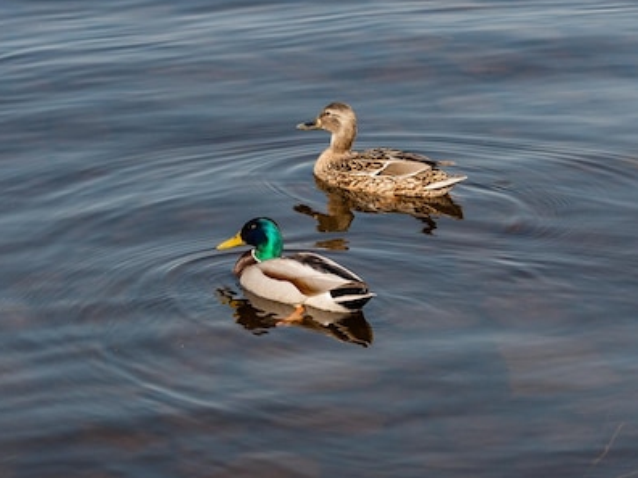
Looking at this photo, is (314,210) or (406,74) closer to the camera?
(314,210)

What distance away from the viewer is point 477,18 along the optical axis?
20652mm

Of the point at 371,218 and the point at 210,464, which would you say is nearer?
the point at 210,464

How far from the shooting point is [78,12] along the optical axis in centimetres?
2142

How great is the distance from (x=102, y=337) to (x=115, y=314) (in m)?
0.42

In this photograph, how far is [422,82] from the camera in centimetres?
1844

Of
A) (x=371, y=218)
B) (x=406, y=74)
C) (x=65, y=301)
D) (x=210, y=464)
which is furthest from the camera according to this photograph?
(x=406, y=74)

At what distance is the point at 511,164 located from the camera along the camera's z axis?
15.7m

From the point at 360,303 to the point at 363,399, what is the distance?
57.8 inches

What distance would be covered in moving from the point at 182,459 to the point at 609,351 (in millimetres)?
3235

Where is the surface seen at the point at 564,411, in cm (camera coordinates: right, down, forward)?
(159, 111, 1094)

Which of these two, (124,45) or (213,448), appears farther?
(124,45)

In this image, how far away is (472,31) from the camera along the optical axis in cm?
2009

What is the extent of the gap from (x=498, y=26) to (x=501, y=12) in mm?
761

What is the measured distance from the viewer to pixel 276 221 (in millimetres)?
14987

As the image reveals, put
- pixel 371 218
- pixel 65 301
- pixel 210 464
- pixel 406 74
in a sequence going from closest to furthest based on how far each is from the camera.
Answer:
1. pixel 210 464
2. pixel 65 301
3. pixel 371 218
4. pixel 406 74

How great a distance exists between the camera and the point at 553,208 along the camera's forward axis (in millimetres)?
14561

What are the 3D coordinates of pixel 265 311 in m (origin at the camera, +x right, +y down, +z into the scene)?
(-0.41, 0.55, 12.89)

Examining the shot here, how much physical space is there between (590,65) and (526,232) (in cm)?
532

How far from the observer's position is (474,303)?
1259cm

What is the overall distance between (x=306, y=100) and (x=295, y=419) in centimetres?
769

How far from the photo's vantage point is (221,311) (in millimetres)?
12815

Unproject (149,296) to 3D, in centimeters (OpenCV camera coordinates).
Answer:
(-129, 44, 1280)
